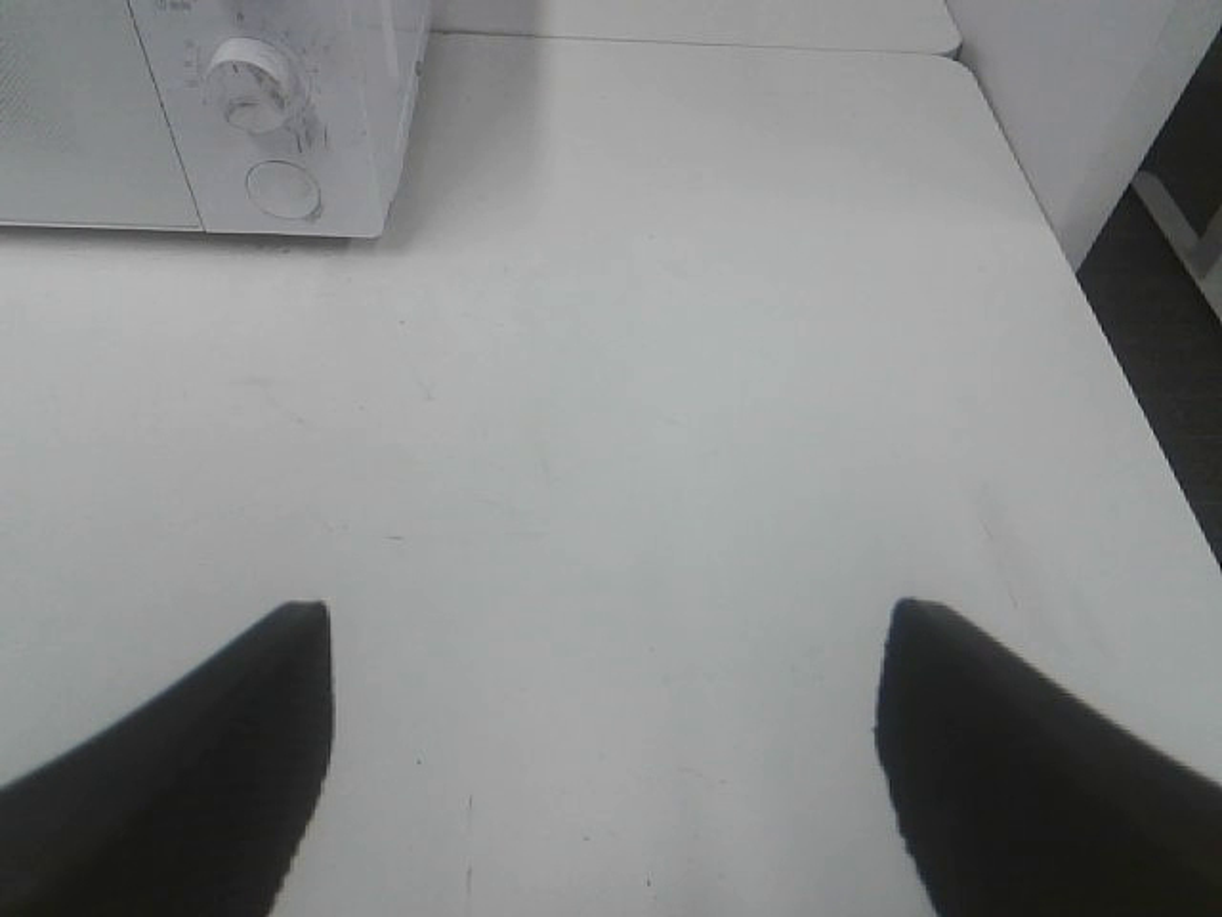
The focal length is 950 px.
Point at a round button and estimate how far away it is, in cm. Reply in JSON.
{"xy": [281, 186], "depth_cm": 48.1}
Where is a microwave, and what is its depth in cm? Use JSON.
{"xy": [210, 113], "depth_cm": 44.9}
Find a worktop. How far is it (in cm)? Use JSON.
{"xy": [671, 383], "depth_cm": 47.3}
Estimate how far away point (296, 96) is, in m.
0.440
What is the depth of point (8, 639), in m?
0.369
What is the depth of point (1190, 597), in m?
0.413
